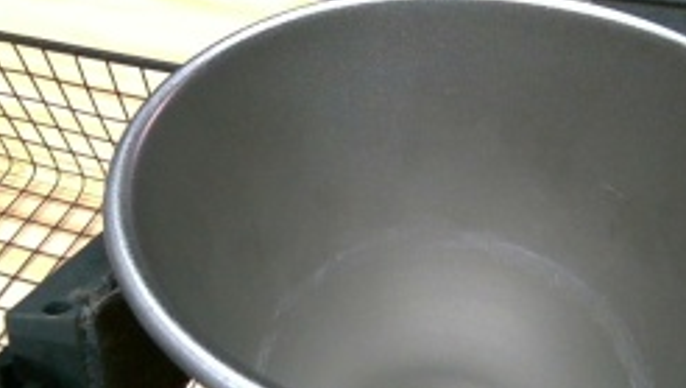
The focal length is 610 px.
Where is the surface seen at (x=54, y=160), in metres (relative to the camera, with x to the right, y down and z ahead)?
(-0.126, -0.015, 0.278)

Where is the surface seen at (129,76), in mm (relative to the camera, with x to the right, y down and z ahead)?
(-110, -61, 329)

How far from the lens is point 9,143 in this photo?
0.978 feet

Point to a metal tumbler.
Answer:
(483, 238)

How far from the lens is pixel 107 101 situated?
0.315 meters

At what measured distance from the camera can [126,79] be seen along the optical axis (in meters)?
0.327

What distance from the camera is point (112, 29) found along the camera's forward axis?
36.2 cm

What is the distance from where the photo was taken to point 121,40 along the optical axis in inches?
13.94

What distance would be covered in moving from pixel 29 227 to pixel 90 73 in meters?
0.108

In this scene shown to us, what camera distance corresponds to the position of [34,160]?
287mm

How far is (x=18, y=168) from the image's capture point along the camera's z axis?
0.285m

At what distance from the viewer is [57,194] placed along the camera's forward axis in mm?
271
